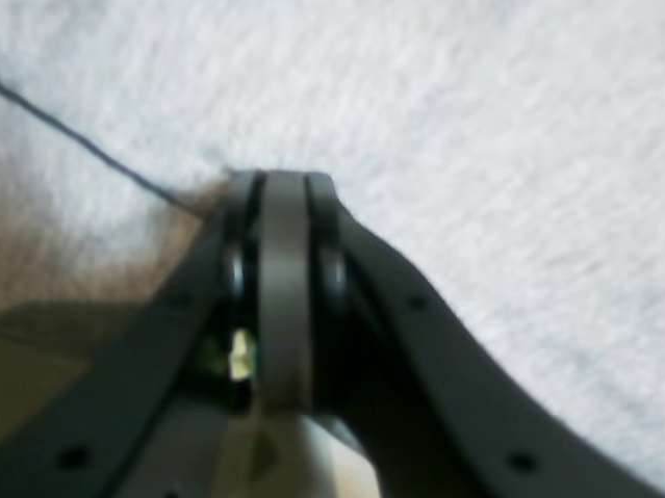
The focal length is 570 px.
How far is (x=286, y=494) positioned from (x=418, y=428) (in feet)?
0.25

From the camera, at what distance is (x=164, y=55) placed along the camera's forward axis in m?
0.12

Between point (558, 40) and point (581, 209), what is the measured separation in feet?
0.13

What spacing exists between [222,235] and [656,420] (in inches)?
4.38

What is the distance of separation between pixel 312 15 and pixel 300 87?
0.01 m

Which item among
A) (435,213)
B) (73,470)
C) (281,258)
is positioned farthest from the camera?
(435,213)

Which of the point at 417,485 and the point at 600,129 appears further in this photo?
the point at 600,129

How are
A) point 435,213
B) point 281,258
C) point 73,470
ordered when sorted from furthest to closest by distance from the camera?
point 435,213
point 281,258
point 73,470

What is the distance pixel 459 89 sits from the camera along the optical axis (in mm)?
131

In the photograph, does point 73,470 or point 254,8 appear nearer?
point 73,470

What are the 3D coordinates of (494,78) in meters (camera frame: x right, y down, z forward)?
(0.037, -0.039, 0.133)

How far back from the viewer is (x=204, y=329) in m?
0.08

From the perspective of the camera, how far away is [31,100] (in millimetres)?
114

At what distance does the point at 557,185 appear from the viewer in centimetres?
13.7

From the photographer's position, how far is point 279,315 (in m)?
0.09

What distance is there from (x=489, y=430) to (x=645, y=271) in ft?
0.32

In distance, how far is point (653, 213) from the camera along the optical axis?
140 millimetres

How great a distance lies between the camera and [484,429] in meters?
0.06

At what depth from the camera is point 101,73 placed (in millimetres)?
114

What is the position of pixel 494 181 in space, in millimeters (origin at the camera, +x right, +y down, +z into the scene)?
(37, -16, 134)

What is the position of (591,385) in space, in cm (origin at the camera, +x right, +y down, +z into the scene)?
(6.0, 3.2, 13.6)

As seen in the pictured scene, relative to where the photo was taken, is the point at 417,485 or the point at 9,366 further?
the point at 9,366

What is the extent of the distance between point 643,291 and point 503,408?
91 mm
